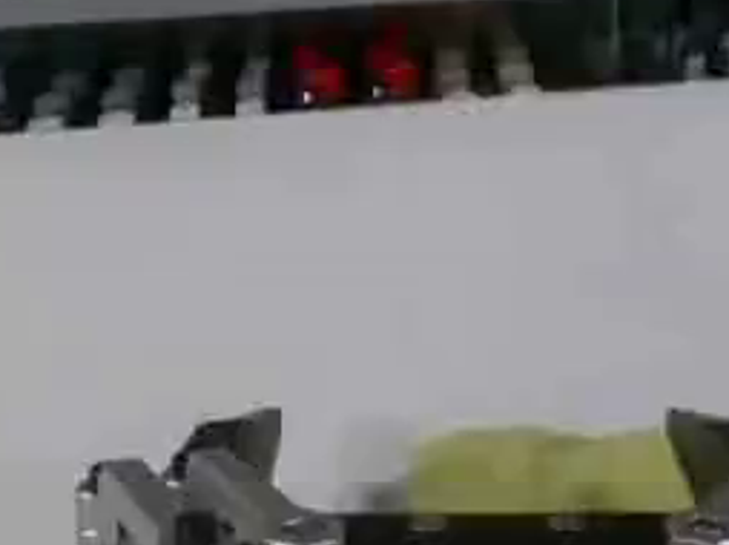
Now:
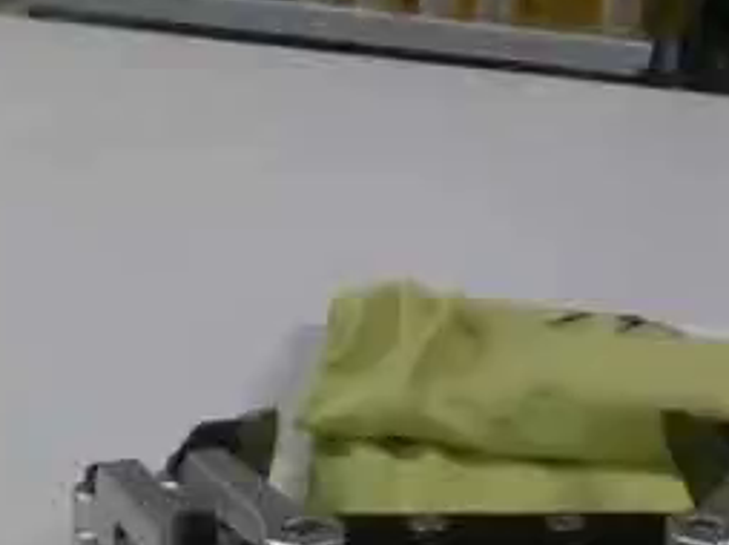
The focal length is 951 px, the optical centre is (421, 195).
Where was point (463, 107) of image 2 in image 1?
[425, 201]
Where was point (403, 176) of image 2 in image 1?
[387, 428]
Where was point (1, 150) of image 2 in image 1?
out of view
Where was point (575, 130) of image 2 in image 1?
[598, 214]
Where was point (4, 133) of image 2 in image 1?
out of view
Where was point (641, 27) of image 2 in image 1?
out of view
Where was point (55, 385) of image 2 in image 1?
out of view
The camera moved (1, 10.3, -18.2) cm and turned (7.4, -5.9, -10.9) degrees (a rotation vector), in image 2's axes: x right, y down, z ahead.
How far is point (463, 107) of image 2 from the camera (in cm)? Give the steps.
Match in image 1: (425, 201)
Lens distortion: small
With the camera's turn undone = (425, 201) rotated by (-7.4, 5.9, 10.9) degrees = (510, 334)
Shift in y = 334 − 107 = 227 px
Pixels from centre = 334 − 195 = 139 px
Depth = (focal length × move down − pixels from centre × move ahead) / shift = (951 × 10.3 − 139 × (-18.2)) / 227 = (9795.3 − (-2529.8)) / 227 = 12325.1 / 227 = 54.3 cm
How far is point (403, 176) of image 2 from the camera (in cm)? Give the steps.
Match in image 1: (387, 428)
Lens distortion: small
With the camera's turn undone = (387, 428) rotated by (-7.4, 5.9, 10.9) degrees = (428, 561)
Shift in y = 561 − 176 = 385 px
Pixels from centre = 561 − 195 = 366 px
Depth = (focal length × move down − pixels from centre × move ahead) / shift = (951 × 10.3 − 366 × (-18.2)) / 385 = (9795.3 − (-6661.2)) / 385 = 16456.5 / 385 = 42.7 cm
